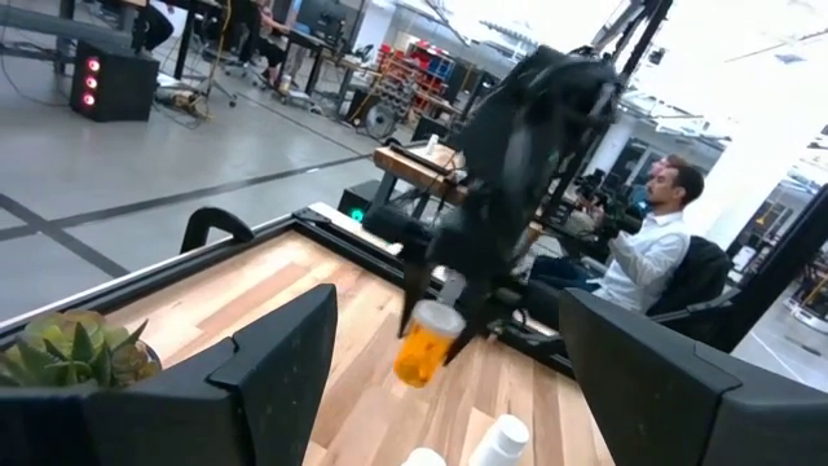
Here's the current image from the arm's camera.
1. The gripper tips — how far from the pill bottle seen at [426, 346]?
25.3 centimetres
